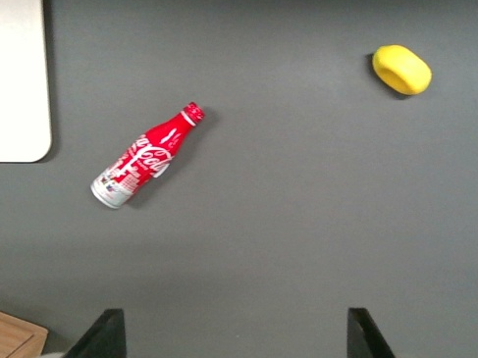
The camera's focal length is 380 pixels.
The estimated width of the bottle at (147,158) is 5.5 cm.
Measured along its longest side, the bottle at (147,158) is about 18.7 cm.
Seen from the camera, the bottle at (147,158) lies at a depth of 50.9 cm.
